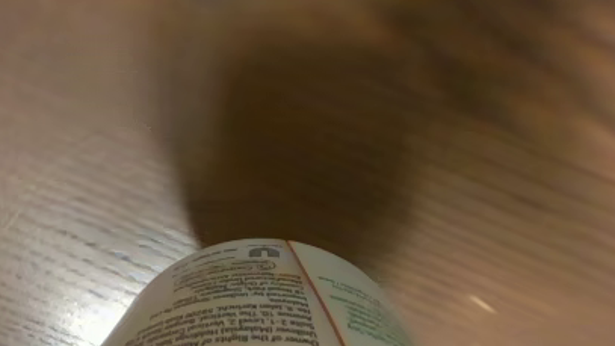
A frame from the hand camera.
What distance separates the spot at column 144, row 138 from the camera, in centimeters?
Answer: I'd estimate 14.0 cm.
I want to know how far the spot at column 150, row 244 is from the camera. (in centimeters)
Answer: Looks like 14.5 cm.
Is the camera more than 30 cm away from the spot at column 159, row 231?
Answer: No
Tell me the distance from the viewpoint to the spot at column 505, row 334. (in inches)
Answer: 6.4 in from the camera.
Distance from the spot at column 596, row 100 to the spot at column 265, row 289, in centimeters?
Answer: About 12.6 cm apart.
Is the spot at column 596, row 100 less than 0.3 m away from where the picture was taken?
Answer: Yes
